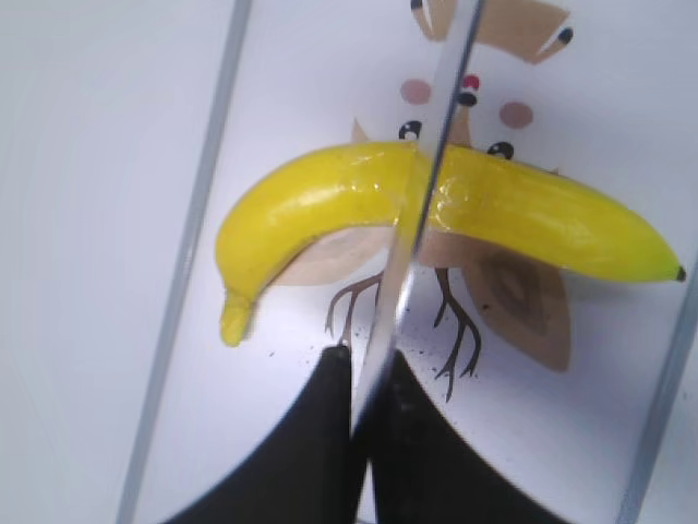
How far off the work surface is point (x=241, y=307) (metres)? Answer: Approximately 0.018 m
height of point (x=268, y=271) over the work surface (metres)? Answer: Approximately 0.026 m
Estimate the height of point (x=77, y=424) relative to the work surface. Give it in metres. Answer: Approximately 0.000 m
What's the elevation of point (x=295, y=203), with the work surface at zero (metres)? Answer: Approximately 0.036 m
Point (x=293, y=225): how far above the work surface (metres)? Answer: Approximately 0.034 m
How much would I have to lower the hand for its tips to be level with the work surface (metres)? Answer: Approximately 0.123 m
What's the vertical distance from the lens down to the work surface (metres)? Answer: Approximately 0.240 m
